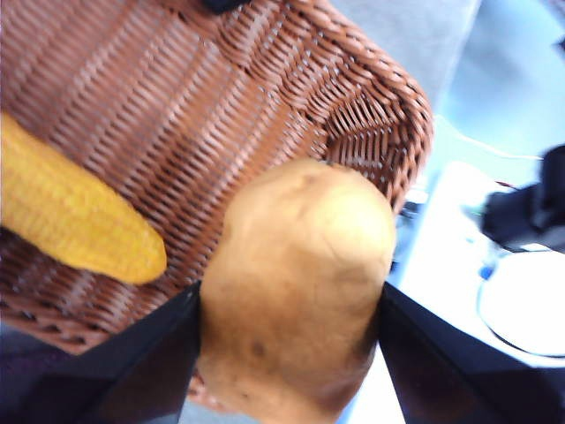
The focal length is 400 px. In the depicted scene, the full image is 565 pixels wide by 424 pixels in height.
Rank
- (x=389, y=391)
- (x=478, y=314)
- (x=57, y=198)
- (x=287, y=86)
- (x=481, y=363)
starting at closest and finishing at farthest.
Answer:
(x=481, y=363), (x=57, y=198), (x=287, y=86), (x=389, y=391), (x=478, y=314)

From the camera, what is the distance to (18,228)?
21.0 centimetres

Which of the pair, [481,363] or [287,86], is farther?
[287,86]

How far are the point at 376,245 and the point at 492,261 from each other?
0.39m

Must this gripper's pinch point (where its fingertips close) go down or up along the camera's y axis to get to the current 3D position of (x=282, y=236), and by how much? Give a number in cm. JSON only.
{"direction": "up", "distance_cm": 2.1}

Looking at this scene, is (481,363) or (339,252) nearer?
(481,363)

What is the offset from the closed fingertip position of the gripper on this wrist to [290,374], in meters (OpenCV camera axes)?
(0.001, 0.019, -0.018)

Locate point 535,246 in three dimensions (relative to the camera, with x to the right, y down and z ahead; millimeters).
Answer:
(263, 37, 432)

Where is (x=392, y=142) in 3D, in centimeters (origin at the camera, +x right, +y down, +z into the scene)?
(7.0, -4.8, 27.3)

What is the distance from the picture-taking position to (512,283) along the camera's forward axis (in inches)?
17.21

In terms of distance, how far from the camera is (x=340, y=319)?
0.358 ft

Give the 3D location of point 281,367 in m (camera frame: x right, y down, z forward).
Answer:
(-0.002, 0.044, 0.114)

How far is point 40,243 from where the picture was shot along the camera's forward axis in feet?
0.70

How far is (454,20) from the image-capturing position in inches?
19.86

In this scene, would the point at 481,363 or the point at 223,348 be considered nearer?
the point at 481,363

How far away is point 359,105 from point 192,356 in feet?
0.73

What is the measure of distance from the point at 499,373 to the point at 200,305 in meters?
0.08

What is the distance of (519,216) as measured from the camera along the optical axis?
0.39m

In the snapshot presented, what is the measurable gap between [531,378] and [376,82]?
23.4cm

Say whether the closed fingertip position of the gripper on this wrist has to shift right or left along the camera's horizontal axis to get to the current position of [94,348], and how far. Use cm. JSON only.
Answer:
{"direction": "left", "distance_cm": 4.3}

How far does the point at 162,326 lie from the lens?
10.2cm

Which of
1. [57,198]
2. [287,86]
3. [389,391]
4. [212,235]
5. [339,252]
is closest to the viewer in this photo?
[339,252]

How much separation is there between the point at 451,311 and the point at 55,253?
0.36 m

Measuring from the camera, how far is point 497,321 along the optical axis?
426 millimetres

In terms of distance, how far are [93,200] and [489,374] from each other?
0.21m

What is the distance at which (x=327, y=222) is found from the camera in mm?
105

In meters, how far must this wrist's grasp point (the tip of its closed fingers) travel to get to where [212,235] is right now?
0.15
